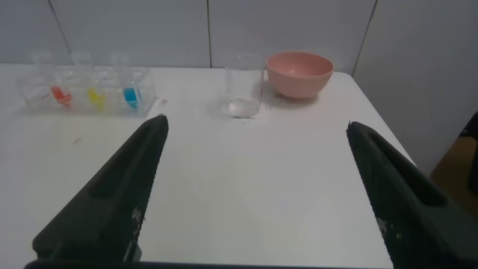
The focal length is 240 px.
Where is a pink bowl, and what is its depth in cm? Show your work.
Pixel: (294, 82)
Edges: (268, 75), (331, 75)
Span in pixels = 331 - 268 = 63 px
True span ~ 12.6 cm
Distance from the camera = focal length * true span / span in pixels = 240 * 12.6 / 63 = 48.0 cm
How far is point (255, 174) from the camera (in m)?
0.374
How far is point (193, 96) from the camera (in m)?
0.563
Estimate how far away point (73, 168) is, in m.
0.385
